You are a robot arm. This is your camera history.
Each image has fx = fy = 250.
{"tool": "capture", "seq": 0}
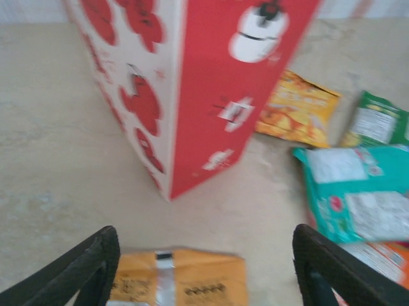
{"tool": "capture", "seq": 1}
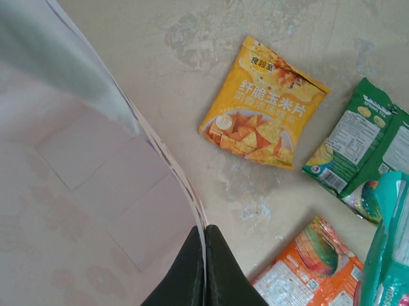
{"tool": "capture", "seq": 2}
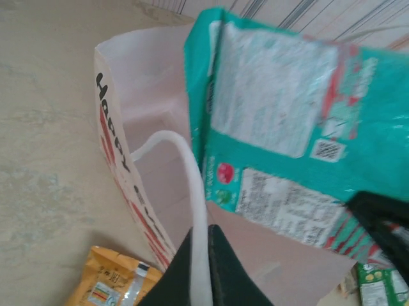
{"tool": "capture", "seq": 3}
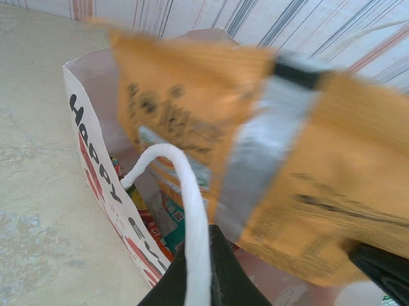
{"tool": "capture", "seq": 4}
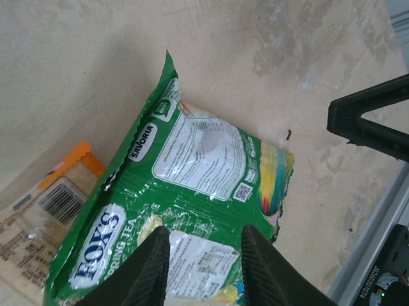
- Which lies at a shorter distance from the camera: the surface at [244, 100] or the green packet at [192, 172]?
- It looks like the green packet at [192, 172] is nearer.
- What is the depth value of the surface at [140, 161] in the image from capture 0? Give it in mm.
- It's about 315 mm away.
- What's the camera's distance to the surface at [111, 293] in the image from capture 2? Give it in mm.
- 321 mm from the camera.
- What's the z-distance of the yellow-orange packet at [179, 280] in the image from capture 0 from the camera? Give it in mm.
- Maybe 234 mm.
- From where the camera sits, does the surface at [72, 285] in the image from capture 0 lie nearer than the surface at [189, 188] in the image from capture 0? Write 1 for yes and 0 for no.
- 1
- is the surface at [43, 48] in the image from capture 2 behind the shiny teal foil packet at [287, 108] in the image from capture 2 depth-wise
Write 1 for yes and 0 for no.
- 1
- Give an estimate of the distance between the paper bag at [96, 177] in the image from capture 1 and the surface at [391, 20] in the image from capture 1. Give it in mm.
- About 479 mm, straight-line.
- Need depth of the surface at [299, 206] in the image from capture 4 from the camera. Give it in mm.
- The camera is 241 mm from the surface at [299, 206] in the image from capture 4.
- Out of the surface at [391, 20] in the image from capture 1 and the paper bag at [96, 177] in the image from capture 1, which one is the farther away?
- My answer is the surface at [391, 20] in the image from capture 1.
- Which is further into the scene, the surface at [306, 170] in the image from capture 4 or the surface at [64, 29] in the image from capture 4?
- Probably the surface at [306, 170] in the image from capture 4.
